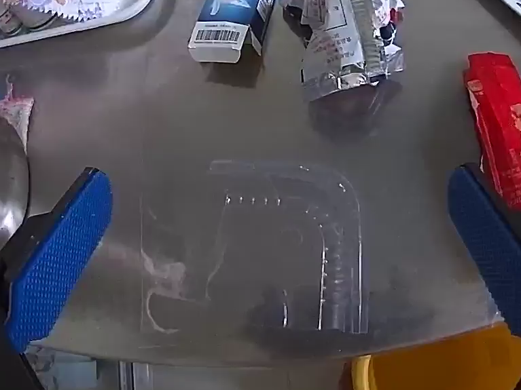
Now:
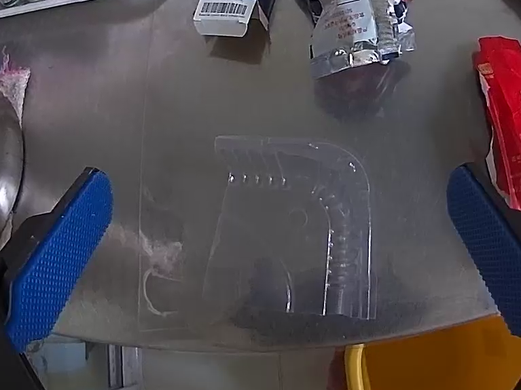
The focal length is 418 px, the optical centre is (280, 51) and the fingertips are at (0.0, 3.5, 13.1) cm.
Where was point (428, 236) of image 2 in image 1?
[420, 251]
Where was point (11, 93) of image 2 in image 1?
[16, 121]
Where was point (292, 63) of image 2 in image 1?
[286, 86]
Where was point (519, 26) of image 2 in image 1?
[510, 41]
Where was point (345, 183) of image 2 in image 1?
[337, 203]
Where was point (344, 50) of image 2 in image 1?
[333, 74]
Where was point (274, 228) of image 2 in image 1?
[269, 248]
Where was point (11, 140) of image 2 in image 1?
[16, 166]
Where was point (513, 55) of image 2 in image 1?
[503, 70]
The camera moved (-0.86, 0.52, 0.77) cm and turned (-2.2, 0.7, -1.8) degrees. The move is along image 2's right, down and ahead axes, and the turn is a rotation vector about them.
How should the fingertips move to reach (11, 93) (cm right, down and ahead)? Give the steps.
Match in image 1: (16, 121)
Lens distortion: too large to triangulate
Depth by eye ≈ 27.5 cm
Right of the camera ≈ -20.9 cm
Down from the camera ≈ 3.3 cm
From the fingertips = (right, down, depth) − fingertips = (-20.9, 3.3, 27.5) − (0.0, 3.5, 13.1) = (-20.9, -0.2, 14.4) cm
Would closing now pinch that exact spot? no
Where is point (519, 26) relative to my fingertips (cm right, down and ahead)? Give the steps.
Match in image 1: (510, 41)
Lens distortion: too large to triangulate
Depth by eye ≈ 26.2 cm
Right of the camera ≈ 17.0 cm
Down from the camera ≈ -1.8 cm
From the fingertips = (right, down, depth) − fingertips = (17.0, -1.8, 26.2) − (0.0, 3.5, 13.1) = (17.0, -5.3, 13.1) cm
Would closing now pinch that exact spot? no
